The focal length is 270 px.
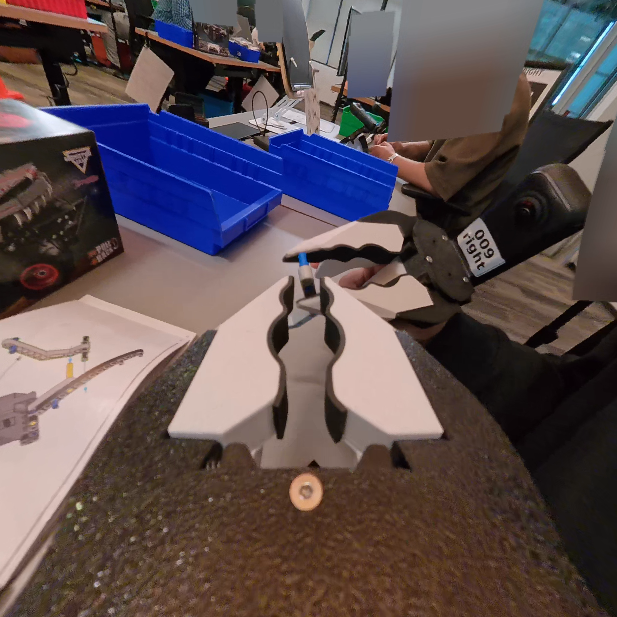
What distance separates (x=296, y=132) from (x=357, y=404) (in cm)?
77.0

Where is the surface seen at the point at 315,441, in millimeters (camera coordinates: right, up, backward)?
(6, -122, -246)

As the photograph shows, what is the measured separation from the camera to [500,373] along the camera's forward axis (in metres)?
0.279

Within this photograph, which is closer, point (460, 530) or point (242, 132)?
point (460, 530)

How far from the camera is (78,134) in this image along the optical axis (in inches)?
9.81

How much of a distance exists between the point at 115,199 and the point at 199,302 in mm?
218

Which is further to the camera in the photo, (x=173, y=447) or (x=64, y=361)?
(x=64, y=361)

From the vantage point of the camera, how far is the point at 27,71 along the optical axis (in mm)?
2838

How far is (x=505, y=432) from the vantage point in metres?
0.271

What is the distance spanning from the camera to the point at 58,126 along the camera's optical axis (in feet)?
0.811

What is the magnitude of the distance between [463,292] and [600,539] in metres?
0.172

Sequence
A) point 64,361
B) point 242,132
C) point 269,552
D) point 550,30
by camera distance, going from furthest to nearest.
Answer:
point 550,30, point 242,132, point 64,361, point 269,552

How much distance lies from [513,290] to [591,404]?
2.583 metres

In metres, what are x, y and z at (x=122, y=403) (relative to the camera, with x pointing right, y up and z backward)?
(-0.140, -0.071, -0.201)

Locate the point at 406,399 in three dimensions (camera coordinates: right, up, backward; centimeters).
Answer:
(2.6, -2.5, -7.2)

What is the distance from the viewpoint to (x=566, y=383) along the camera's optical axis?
26.8 cm

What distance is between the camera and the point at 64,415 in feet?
0.623

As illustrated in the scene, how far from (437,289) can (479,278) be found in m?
0.054

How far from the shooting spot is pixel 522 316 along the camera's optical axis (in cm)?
201.8

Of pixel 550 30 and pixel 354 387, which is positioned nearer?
pixel 354 387

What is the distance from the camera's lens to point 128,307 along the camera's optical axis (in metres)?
0.297

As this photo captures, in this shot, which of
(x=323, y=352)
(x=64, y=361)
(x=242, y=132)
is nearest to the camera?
(x=64, y=361)

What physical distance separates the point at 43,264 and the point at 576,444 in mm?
490
